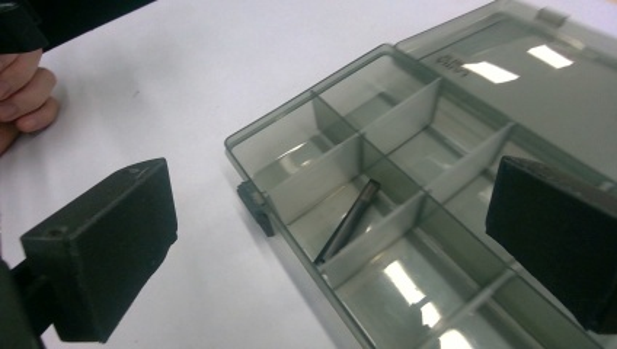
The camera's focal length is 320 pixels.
depth excess of the spot at [73, 105] over the open lid at pixel [539, 80] ... 3 inches
3D distance between the open lid at pixel [539, 80] and the thin dark rod at pixel [348, 221] ... 7 inches
the thin dark rod at pixel [348, 221] observed depth ... 7 inches
